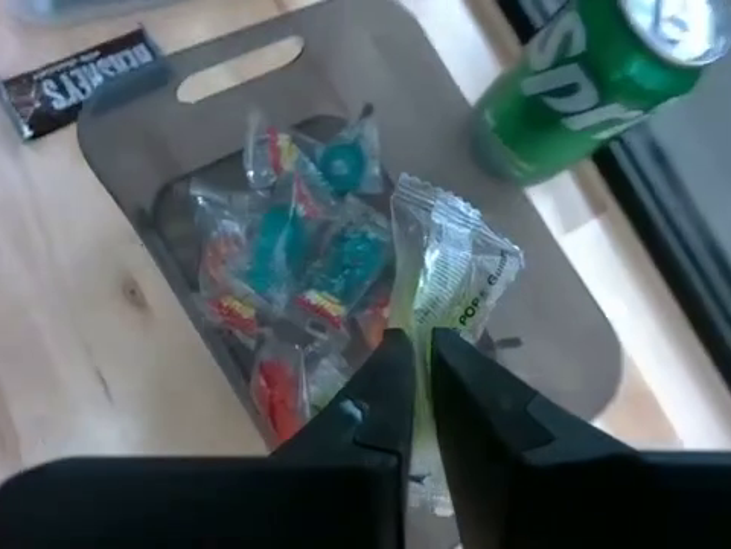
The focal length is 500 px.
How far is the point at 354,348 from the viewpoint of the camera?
0.712 feet

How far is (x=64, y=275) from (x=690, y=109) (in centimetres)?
180.9

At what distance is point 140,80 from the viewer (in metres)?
0.247

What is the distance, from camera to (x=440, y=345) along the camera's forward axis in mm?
97

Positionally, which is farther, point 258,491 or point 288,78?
point 288,78

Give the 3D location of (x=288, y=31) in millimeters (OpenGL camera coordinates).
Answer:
(-43, 137, -279)

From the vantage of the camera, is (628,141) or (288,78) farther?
(628,141)

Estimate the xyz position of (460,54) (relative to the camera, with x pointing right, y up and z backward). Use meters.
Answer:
(0.060, 0.138, -0.307)

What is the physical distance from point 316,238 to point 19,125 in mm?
142

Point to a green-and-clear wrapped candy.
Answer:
[451, 282]

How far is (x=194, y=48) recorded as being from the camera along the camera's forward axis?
0.262 meters

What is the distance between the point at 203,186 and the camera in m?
0.242

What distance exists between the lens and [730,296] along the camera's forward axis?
0.307 metres

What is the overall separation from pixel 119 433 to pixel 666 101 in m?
0.272

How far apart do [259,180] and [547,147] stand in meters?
0.142

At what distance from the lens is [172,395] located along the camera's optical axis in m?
0.227

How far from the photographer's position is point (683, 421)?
29.5 cm

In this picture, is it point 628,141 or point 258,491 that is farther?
point 628,141
